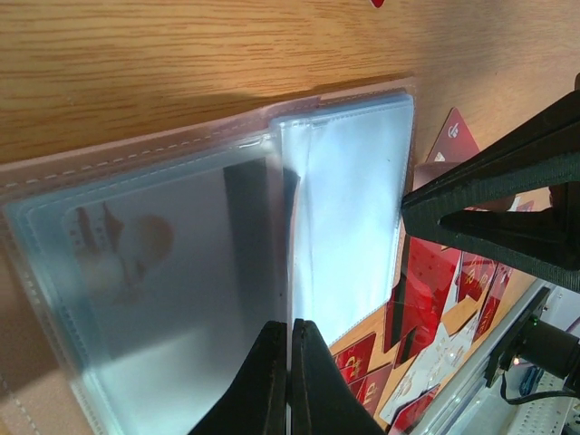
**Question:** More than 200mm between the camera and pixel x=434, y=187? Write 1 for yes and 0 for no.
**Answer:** 0

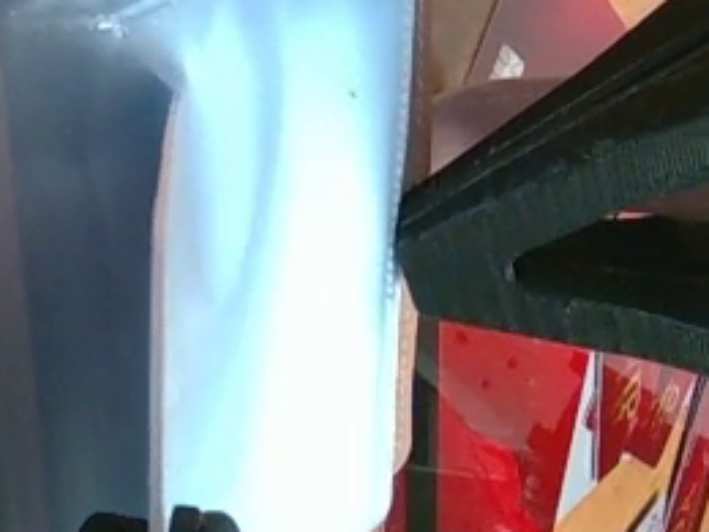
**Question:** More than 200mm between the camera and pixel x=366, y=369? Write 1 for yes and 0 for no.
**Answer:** 0

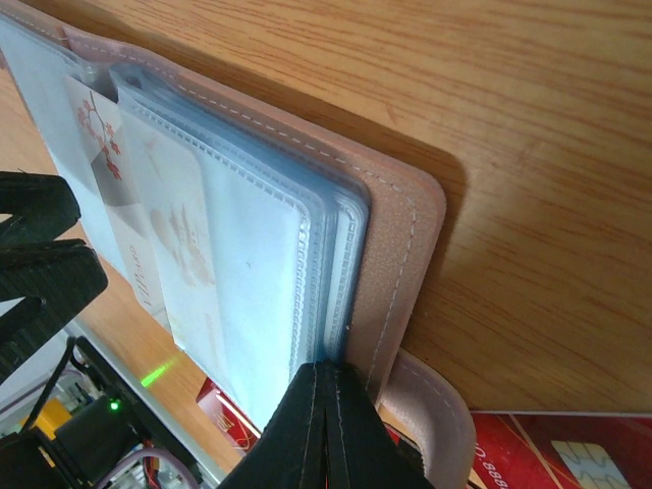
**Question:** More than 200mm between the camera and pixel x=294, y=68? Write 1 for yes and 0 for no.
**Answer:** 0

